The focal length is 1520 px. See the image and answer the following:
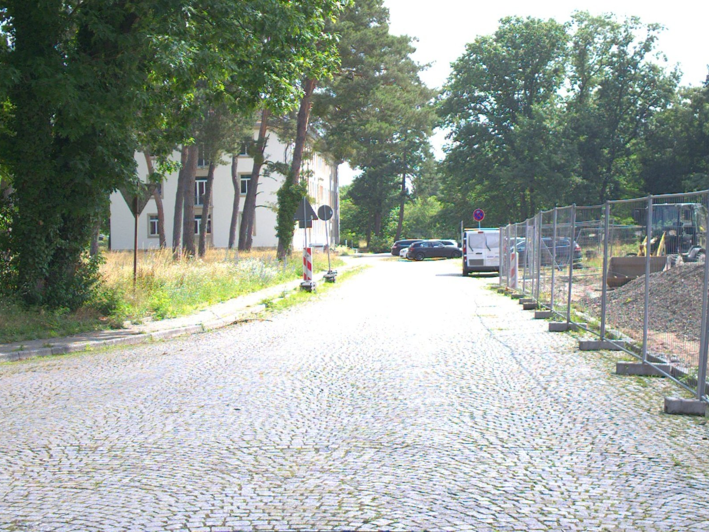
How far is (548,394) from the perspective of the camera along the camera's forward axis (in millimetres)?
15172

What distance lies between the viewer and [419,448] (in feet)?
36.7

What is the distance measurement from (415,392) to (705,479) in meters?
5.51

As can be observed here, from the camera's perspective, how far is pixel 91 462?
1074 centimetres

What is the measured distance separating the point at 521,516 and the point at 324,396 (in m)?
6.62

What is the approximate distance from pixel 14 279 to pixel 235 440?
676 inches

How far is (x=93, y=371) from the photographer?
61.8ft

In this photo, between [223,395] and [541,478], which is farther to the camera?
[223,395]

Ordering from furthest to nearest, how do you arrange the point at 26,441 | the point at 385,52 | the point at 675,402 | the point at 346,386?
1. the point at 385,52
2. the point at 346,386
3. the point at 675,402
4. the point at 26,441

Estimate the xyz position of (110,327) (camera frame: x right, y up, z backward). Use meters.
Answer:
(-4.30, -1.07, -26.63)

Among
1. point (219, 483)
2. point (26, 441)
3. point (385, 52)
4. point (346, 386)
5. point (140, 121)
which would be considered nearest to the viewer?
point (219, 483)

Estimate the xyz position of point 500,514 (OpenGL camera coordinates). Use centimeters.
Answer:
(83, -140, -866)

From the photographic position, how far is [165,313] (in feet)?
97.9

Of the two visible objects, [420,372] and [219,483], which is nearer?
[219,483]

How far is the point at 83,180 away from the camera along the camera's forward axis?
27102 mm

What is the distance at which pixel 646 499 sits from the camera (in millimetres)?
9250

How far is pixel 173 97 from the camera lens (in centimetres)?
2907

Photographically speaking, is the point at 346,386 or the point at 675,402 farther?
the point at 346,386

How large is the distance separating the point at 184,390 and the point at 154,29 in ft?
34.8

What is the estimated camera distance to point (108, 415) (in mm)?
13484

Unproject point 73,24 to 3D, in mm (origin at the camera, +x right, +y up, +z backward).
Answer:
(-4742, 4045, -25526)

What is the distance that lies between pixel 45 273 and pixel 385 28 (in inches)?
2045

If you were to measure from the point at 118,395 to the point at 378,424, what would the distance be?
3.80 m
